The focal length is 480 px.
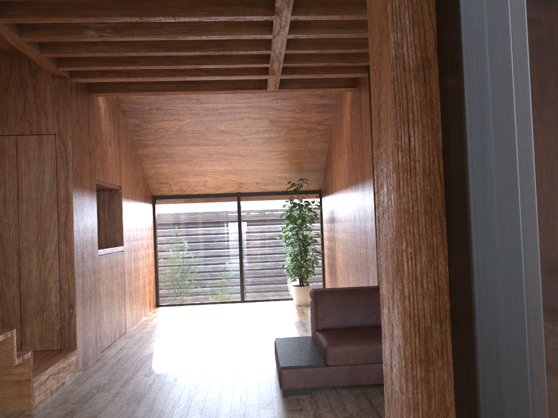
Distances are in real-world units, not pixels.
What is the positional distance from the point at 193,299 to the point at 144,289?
0.92 meters

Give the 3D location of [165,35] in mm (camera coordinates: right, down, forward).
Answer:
(-769, -1120, 3058)

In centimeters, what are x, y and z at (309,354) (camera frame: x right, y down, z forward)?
(16, 97, 329)

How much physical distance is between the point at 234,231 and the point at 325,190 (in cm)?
143

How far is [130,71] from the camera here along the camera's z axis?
12.6 feet

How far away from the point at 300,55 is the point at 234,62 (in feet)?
1.65

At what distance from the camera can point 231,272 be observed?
6.84 meters

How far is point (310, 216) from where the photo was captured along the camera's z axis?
6.29 m

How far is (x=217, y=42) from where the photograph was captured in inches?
132

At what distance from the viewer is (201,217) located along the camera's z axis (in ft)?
22.4

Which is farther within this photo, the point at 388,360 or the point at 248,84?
the point at 248,84

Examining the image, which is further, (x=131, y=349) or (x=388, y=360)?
(x=131, y=349)

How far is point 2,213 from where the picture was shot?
147 inches

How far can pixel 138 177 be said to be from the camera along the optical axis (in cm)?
597

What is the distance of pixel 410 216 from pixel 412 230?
0.05ft

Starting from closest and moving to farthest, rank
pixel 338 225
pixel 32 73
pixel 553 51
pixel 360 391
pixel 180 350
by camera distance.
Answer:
pixel 553 51 < pixel 360 391 < pixel 32 73 < pixel 180 350 < pixel 338 225

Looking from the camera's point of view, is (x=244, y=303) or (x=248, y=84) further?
(x=244, y=303)

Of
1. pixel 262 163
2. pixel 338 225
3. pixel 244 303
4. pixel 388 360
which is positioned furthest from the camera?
pixel 244 303

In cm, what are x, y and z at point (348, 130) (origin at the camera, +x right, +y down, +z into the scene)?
(62, -81, 485)

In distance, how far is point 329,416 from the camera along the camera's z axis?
2.68 meters

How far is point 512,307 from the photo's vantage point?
0.47 metres

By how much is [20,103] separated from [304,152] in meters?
3.36

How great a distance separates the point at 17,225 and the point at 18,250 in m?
0.19
